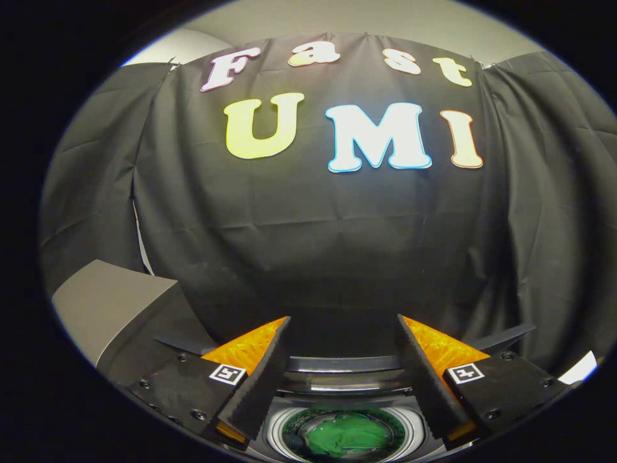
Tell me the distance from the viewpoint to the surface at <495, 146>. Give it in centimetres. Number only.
54.2
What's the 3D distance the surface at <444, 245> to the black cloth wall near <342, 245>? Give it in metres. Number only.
0.405
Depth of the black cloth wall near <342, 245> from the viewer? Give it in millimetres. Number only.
725
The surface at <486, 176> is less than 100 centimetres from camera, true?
yes
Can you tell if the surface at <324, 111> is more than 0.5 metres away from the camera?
yes
